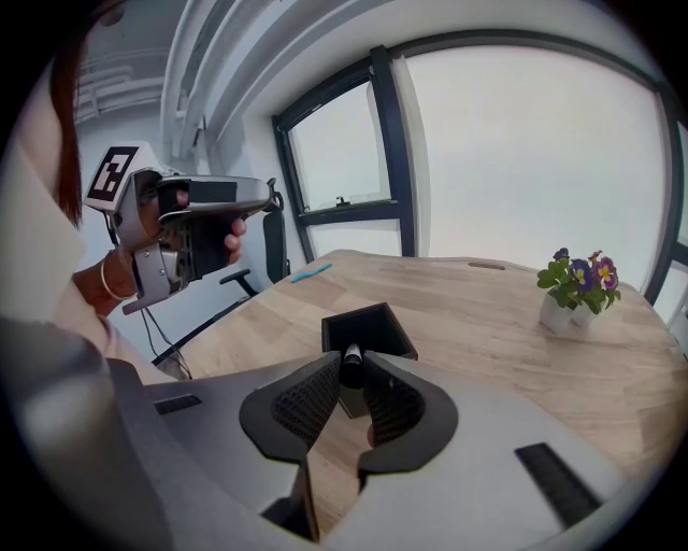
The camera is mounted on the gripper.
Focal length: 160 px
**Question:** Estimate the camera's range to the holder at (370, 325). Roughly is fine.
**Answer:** The estimated depth of the holder at (370, 325) from the camera is 8 inches.

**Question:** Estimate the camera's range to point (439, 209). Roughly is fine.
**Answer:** The estimated depth of point (439, 209) from the camera is 30 inches.

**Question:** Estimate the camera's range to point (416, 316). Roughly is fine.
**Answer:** The estimated depth of point (416, 316) from the camera is 13 inches.

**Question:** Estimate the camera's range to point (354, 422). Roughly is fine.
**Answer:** The estimated depth of point (354, 422) from the camera is 7 inches.

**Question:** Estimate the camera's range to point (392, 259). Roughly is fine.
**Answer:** The estimated depth of point (392, 259) from the camera is 24 inches.

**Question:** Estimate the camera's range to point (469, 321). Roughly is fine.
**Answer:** The estimated depth of point (469, 321) from the camera is 11 inches.

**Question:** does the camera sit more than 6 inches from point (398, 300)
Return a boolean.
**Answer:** True

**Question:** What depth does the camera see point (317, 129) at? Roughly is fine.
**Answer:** From the lens, point (317, 129) is about 34 inches away.

